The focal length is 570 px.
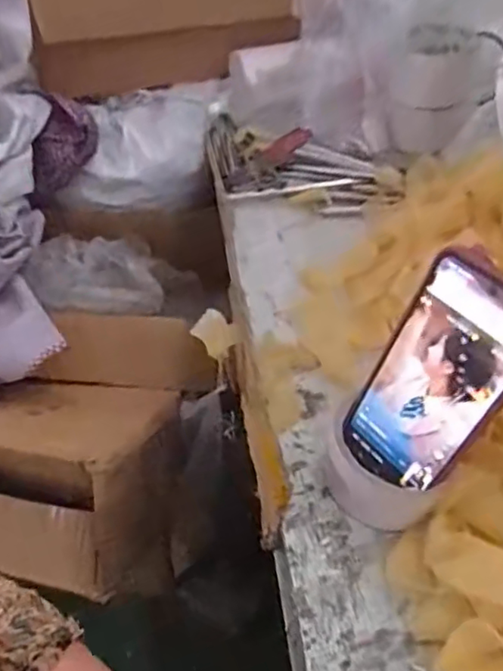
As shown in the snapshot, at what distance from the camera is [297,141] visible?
0.669 metres

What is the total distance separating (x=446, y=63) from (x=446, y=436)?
0.453m

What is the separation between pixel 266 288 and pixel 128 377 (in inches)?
9.87

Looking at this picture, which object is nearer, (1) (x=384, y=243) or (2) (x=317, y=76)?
(1) (x=384, y=243)

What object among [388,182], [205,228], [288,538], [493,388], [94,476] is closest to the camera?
[493,388]

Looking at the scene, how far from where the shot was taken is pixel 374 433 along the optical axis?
15.52 inches

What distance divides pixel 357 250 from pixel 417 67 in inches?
8.57

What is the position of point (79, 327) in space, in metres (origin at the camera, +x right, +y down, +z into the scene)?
(-0.208, -0.004, 0.684)

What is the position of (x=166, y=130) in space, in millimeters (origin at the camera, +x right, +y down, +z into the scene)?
(-110, -245, 753)

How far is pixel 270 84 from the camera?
0.733 meters

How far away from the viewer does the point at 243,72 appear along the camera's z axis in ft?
2.517

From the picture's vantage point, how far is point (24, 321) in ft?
2.095

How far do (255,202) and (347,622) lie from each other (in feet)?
1.435

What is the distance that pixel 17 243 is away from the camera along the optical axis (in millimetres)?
696

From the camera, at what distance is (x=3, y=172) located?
0.638 m

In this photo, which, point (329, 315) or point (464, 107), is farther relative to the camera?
point (464, 107)

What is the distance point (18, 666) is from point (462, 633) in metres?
0.242

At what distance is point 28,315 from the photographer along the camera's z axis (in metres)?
0.638

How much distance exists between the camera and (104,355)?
0.697 m

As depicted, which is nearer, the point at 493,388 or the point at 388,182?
the point at 493,388

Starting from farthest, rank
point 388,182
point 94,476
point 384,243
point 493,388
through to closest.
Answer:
1. point 388,182
2. point 384,243
3. point 94,476
4. point 493,388

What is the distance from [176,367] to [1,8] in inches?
16.17

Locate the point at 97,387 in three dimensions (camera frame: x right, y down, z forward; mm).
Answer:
(-188, 69, 683)
